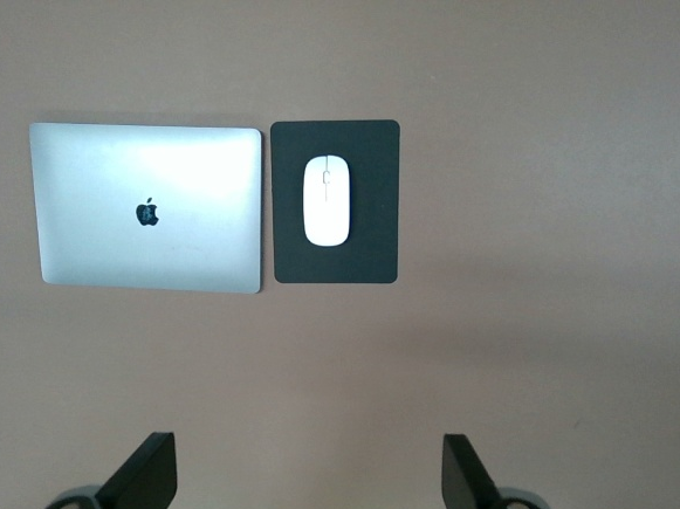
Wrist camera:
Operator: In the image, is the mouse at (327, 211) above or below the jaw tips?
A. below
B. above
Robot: B
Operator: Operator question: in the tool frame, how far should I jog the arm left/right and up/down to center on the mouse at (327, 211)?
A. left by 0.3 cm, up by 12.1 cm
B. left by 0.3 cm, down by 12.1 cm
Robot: A
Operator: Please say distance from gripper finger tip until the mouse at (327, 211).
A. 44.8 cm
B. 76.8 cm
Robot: A
